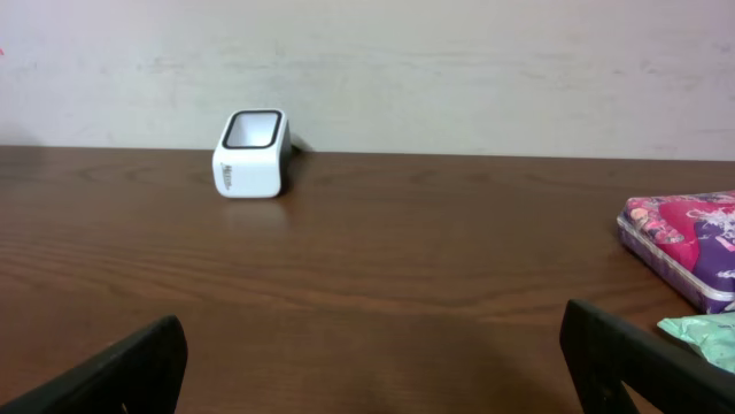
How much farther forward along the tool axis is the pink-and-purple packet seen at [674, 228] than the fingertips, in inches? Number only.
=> 8.8
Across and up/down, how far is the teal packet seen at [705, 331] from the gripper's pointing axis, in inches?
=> right by 9.8, down by 5.0
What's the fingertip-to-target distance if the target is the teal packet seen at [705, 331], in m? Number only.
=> 0.312
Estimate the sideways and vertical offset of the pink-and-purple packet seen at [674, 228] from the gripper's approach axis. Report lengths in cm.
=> right by 27.8, down by 8.5
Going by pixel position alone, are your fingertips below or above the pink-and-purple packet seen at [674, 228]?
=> below
